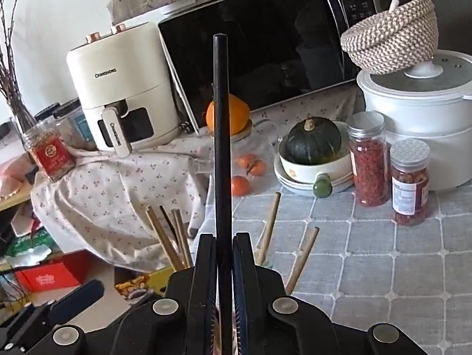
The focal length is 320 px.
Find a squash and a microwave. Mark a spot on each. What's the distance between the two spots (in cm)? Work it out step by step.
Squash: pixel (313, 143), depth: about 54.2 cm
Microwave: pixel (283, 23), depth: about 59.6 cm
Offset in the image plane: about 24.2 cm
Depth offset = 59.6 - 54.2 = 5.4 cm
Distance = sqrt(offset in the image plane^2 + depth offset^2) = sqrt(24.2^2 + 5.4^2) = 24.8 cm
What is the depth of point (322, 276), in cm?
41.4
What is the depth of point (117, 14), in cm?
51.0
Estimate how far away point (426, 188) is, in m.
0.391
